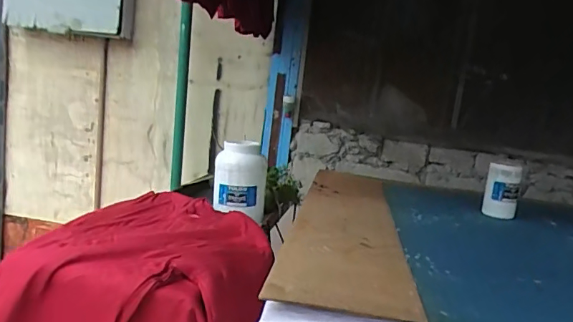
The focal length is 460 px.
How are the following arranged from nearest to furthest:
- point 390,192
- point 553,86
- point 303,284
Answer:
point 303,284 → point 390,192 → point 553,86

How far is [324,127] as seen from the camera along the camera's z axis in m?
1.965

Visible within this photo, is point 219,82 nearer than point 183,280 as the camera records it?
No

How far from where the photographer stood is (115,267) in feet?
2.736

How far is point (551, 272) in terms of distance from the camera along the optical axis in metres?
0.966

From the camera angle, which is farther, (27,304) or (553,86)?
(553,86)

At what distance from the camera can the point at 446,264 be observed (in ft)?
3.105

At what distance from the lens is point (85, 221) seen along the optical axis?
3.315 ft

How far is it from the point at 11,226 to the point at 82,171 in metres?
0.444

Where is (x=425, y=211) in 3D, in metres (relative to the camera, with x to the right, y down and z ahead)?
(0.412, 0.150, 1.356)

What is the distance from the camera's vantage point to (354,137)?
1933 mm

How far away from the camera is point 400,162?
195.5cm

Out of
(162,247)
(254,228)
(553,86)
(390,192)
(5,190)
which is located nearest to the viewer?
(162,247)

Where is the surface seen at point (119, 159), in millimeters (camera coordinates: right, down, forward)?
(-775, -8, 2122)

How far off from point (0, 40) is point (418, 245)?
1.803 meters

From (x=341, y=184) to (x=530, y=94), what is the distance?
96.9 cm

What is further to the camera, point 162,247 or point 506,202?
point 506,202

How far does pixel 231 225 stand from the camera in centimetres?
104.1

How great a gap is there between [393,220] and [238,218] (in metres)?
0.433

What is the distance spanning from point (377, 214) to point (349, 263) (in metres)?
0.389

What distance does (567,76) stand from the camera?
183.0cm

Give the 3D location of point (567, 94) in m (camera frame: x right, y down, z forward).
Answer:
(1.133, -0.270, 1.837)

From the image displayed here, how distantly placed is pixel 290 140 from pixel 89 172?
926mm
